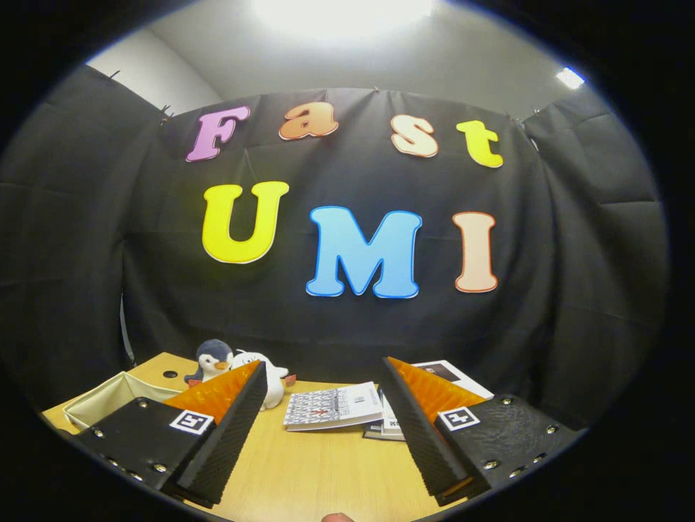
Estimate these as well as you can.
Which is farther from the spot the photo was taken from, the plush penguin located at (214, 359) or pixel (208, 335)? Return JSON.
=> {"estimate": "pixel (208, 335)"}
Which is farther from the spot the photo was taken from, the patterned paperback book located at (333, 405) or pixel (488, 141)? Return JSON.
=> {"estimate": "pixel (488, 141)"}
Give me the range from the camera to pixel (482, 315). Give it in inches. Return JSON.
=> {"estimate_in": 27}
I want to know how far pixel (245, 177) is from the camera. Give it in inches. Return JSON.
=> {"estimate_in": 29}
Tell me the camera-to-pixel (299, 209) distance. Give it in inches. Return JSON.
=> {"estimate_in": 29}
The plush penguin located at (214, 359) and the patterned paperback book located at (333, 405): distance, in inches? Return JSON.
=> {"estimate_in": 13}
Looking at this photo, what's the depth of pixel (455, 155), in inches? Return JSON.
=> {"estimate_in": 28}
